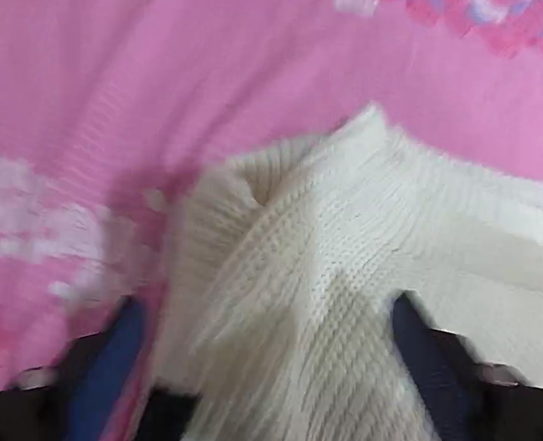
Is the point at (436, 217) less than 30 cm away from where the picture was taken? Yes
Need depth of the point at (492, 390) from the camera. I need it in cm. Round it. About 7 cm
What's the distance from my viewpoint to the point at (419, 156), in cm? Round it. About 21 cm
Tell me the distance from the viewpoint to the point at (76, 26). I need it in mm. About 237 mm
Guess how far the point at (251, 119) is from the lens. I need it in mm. About 218 mm
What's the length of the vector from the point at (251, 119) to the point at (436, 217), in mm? About 115 mm
